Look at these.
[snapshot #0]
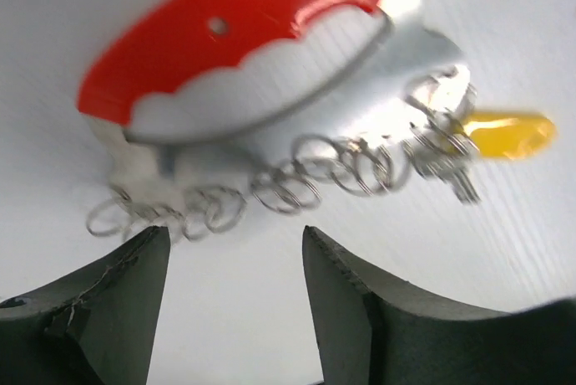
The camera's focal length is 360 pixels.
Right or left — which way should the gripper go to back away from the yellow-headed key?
left
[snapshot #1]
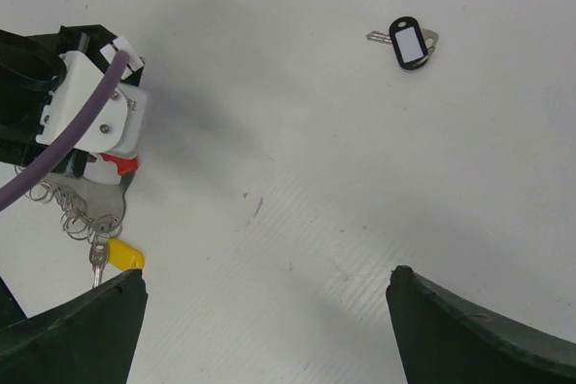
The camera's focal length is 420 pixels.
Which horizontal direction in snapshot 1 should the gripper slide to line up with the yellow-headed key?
left
